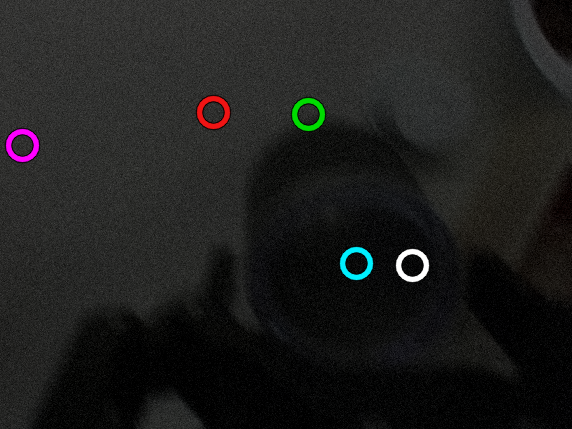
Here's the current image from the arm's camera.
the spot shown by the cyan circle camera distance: 0.167 meters.
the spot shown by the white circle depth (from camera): 0.165 meters.
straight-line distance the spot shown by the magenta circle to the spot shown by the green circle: 0.172 meters.
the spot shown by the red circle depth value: 0.254 meters.
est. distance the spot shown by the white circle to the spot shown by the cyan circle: 0.020 meters.
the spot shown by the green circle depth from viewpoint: 0.257 meters.
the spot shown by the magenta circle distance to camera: 0.256 meters.
